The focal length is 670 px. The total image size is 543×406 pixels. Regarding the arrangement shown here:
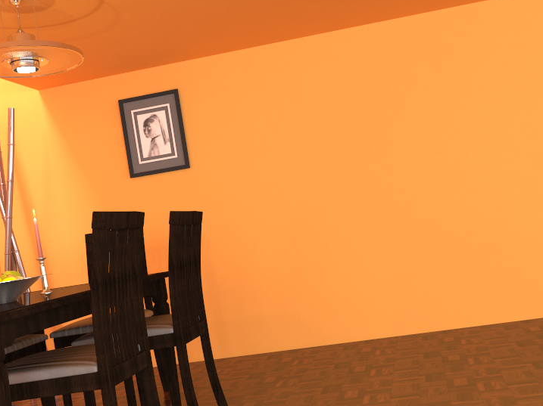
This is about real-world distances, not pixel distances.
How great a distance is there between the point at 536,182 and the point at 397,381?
148 cm

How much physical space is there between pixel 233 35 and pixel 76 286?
5.06 feet

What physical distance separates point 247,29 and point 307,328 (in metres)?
1.64

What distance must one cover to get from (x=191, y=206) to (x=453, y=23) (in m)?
1.76

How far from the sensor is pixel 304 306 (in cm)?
374

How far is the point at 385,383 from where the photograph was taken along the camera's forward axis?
2648 mm

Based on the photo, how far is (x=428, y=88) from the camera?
3.61 metres

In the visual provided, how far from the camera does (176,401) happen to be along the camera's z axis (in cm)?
279

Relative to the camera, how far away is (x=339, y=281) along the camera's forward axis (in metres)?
3.70

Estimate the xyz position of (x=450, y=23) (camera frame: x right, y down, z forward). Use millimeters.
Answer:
(958, -961, 3592)

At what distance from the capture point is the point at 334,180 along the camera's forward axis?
371cm

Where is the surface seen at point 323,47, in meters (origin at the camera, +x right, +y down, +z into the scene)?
(0.29, -0.86, 3.73)

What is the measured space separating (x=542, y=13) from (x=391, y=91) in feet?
2.87

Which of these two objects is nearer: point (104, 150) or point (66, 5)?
point (66, 5)

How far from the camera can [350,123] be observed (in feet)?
12.1

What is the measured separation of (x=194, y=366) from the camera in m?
3.73

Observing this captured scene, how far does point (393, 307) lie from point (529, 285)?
73 centimetres

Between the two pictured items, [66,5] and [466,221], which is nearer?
[66,5]

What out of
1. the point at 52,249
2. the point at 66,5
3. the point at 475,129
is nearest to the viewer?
the point at 66,5

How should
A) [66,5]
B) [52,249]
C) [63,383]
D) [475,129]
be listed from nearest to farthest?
[63,383]
[66,5]
[475,129]
[52,249]

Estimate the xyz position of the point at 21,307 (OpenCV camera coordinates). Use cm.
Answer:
(-67, 28, 184)

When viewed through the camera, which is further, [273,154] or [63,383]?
[273,154]

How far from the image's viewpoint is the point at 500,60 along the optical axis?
3535 millimetres
